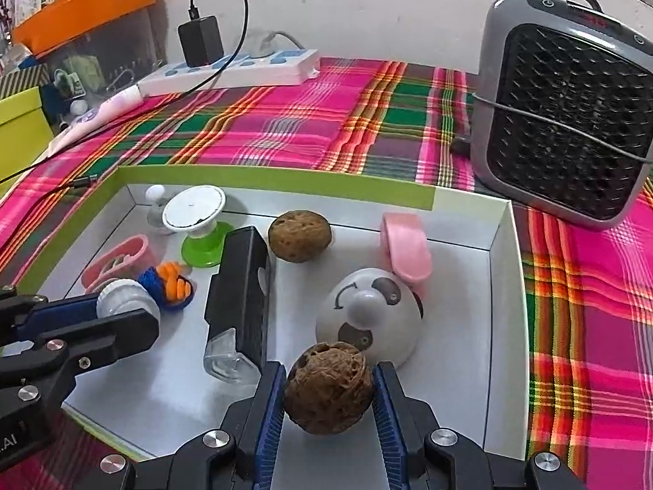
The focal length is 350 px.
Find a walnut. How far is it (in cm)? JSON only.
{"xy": [328, 395], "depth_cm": 10.2}
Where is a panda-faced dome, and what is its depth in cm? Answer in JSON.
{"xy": [370, 313], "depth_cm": 12.9}
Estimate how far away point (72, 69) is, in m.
0.372
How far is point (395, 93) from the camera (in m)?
0.311
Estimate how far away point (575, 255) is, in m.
0.165
